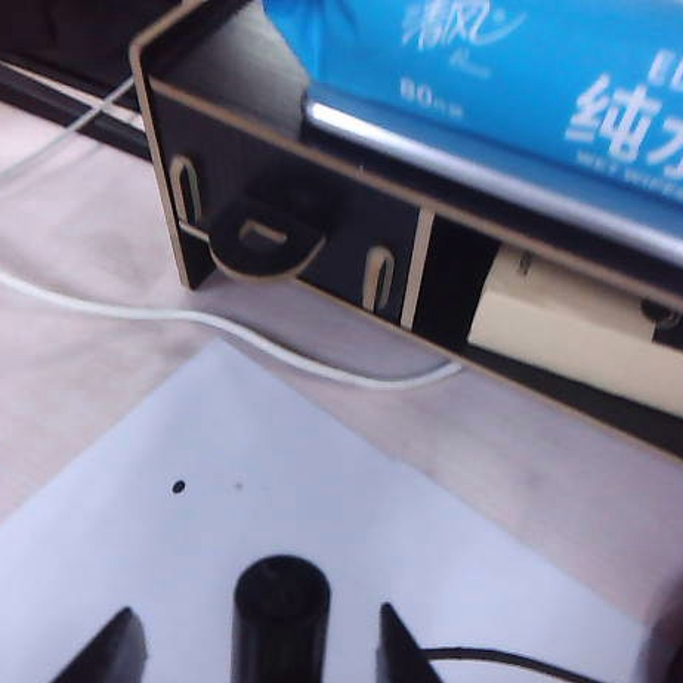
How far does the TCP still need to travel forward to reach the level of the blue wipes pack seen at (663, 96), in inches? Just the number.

4.0

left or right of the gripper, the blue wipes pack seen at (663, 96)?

right

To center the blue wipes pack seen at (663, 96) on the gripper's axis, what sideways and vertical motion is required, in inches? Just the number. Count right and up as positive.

3.3, 2.0

